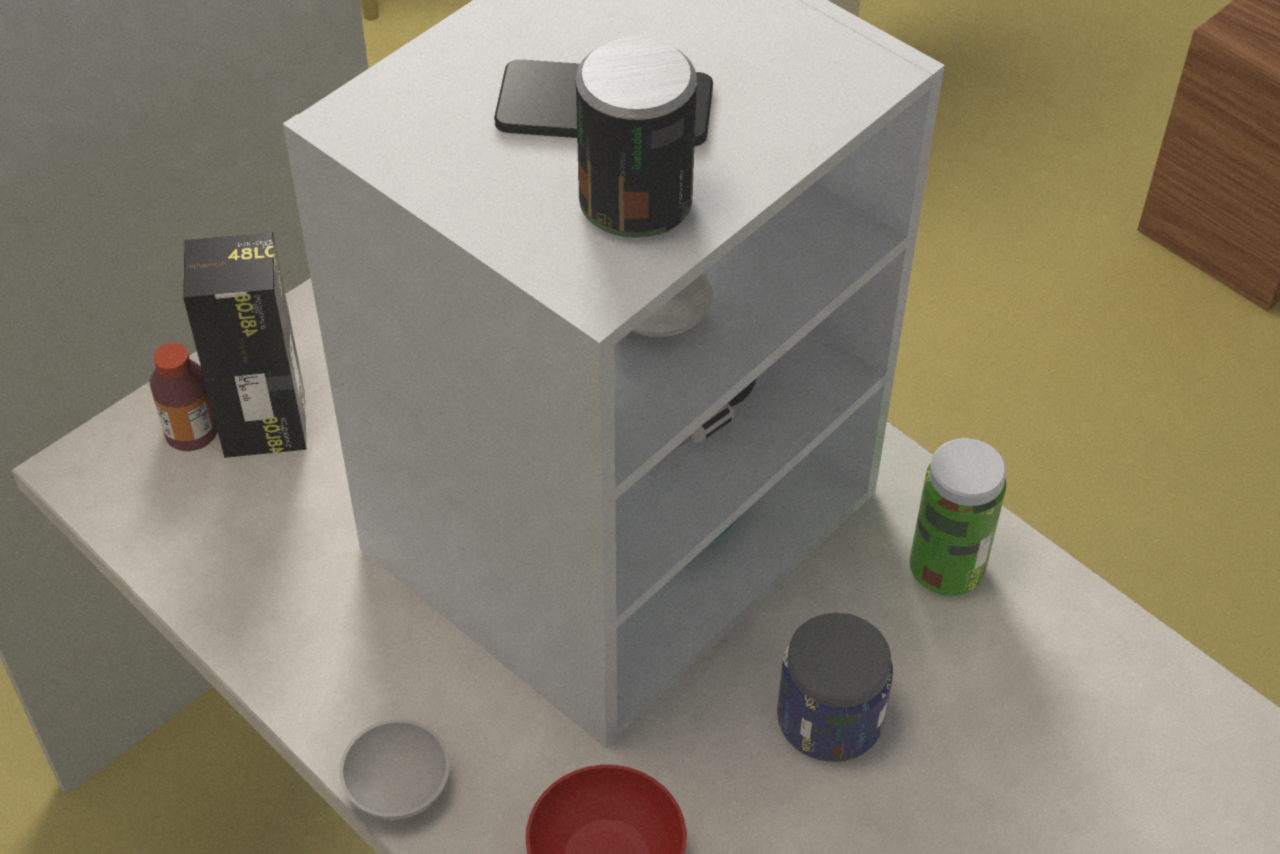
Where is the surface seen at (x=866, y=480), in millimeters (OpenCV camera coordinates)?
(199, 47, 1719)

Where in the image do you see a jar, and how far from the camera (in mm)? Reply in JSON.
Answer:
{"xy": [958, 516], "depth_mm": 1583}

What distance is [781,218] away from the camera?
1.494m

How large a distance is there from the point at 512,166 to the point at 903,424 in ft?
5.803

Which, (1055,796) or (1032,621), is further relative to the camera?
(1032,621)

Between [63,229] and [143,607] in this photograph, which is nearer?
[143,607]

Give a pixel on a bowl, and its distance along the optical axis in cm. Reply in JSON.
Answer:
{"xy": [394, 769], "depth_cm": 156.2}

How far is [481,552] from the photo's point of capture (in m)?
1.521

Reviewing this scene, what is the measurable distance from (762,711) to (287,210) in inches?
36.93

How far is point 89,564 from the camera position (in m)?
2.341

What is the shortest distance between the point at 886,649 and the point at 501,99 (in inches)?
20.75

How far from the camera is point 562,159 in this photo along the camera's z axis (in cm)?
130.3

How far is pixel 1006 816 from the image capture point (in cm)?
154.3

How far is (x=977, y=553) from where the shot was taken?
1.627m

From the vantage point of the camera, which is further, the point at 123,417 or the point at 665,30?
the point at 123,417

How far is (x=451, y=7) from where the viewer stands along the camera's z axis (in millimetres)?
3616

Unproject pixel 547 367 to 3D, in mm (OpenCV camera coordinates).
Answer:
(-60, -38, 1265)

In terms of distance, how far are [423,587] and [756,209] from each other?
21.07 inches

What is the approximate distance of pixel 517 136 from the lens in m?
1.317
